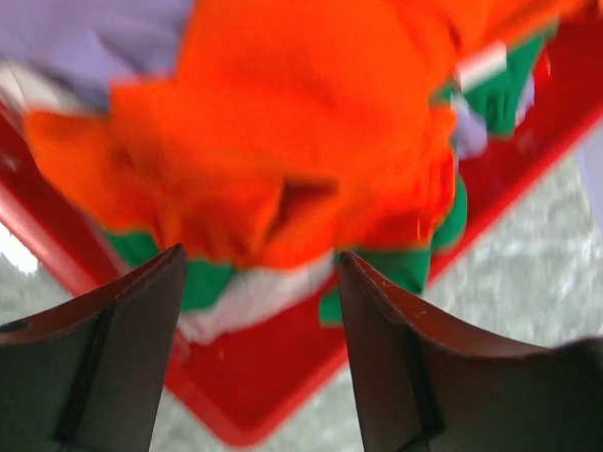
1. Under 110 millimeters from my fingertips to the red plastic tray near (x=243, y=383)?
No
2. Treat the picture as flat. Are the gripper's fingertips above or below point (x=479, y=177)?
Below
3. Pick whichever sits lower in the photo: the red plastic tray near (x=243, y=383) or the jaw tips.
The red plastic tray near (x=243, y=383)
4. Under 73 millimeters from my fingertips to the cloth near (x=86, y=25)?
No
